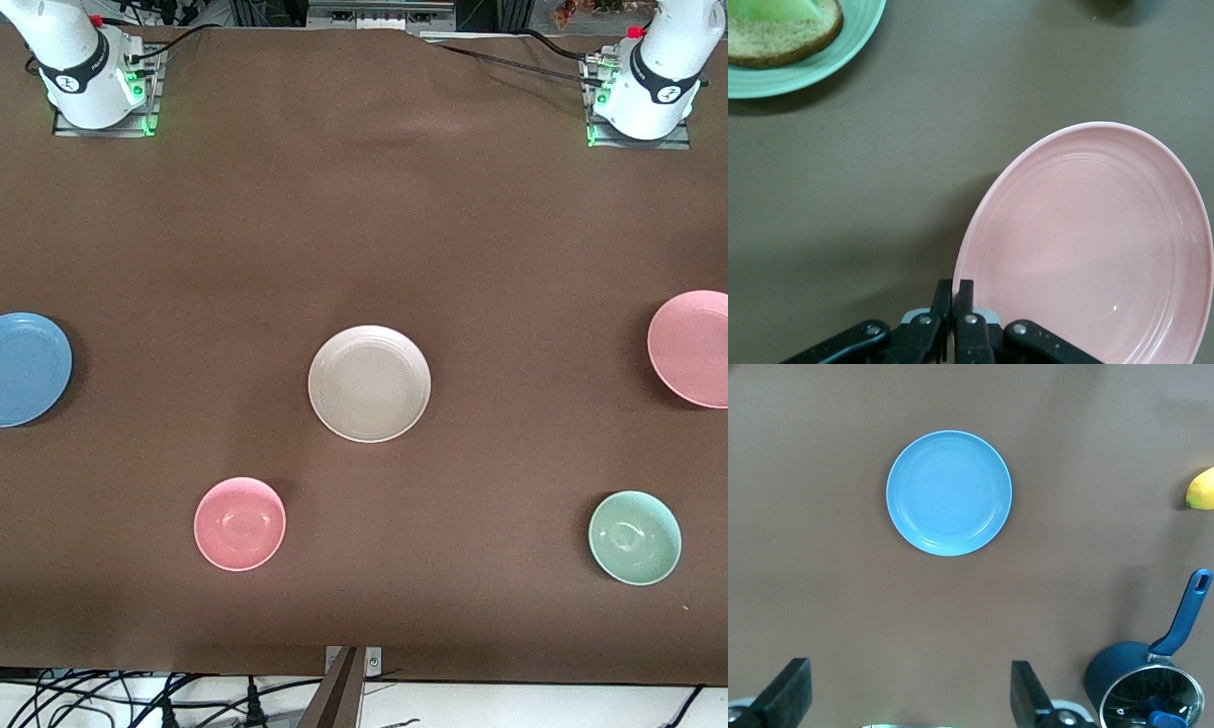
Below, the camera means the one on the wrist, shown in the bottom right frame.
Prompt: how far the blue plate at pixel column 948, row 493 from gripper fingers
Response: approx 0.417 meters

